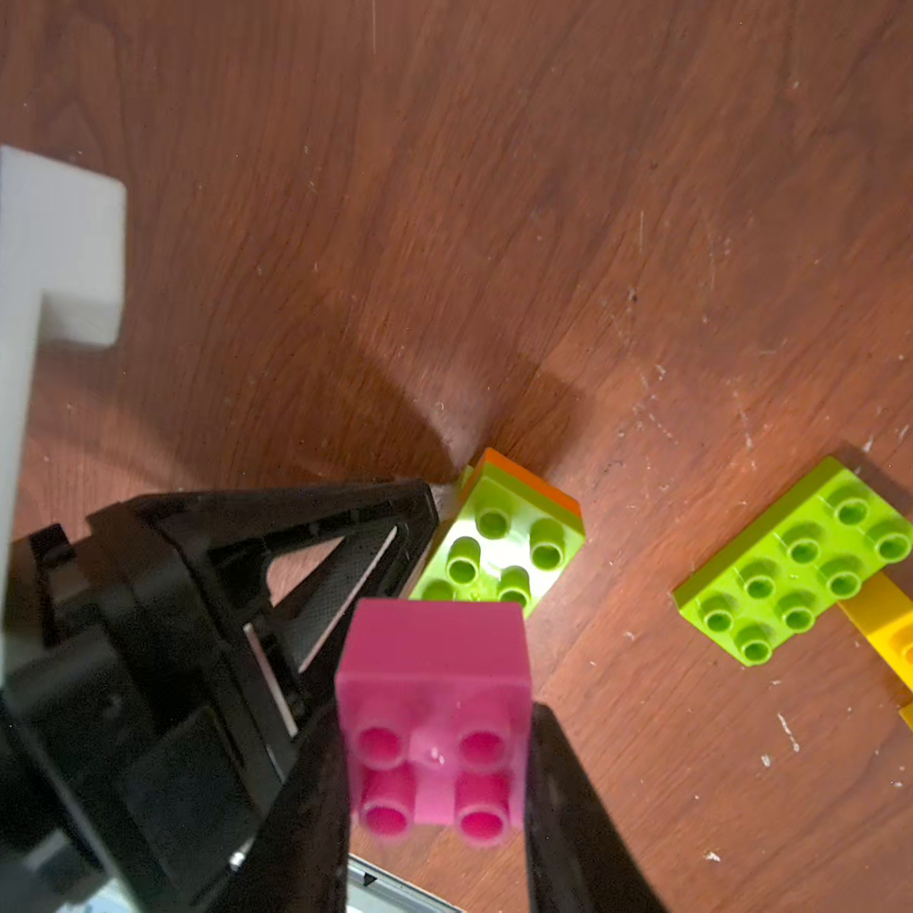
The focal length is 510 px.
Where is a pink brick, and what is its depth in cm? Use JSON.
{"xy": [432, 656], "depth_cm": 8.2}
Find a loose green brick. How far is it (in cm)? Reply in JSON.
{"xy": [797, 561], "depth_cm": 15.3}
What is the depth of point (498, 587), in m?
0.155
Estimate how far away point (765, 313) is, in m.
0.144
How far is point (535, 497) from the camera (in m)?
0.149
